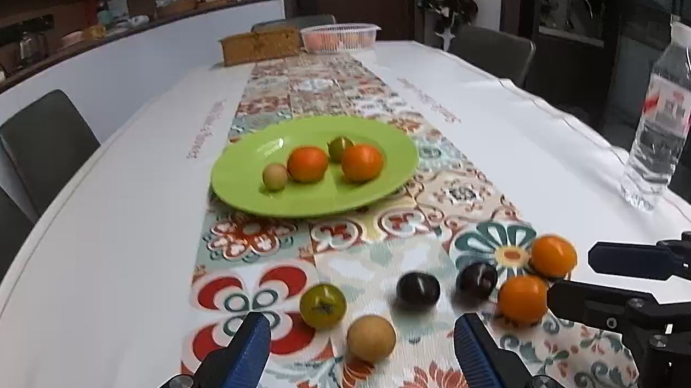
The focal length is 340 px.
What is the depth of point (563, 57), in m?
1.788
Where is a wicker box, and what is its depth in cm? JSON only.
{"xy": [260, 48], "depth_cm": 91.7}
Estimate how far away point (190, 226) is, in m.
0.290
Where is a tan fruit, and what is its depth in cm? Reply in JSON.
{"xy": [372, 339], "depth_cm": 17.3}
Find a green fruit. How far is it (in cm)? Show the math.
Pixel: (323, 306)
Edge pixels: (305, 323), (341, 291)
Size in the image = sqrt((341 - 305)^2 + (323 - 291)^2) = 48 px
Physical size: about 2.9 cm
Distance = focal length * physical size / size in the image = 340 * 2.9 / 48 = 20.5 cm
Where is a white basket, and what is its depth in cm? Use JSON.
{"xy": [340, 38], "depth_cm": 93.5}
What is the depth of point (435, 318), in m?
0.207
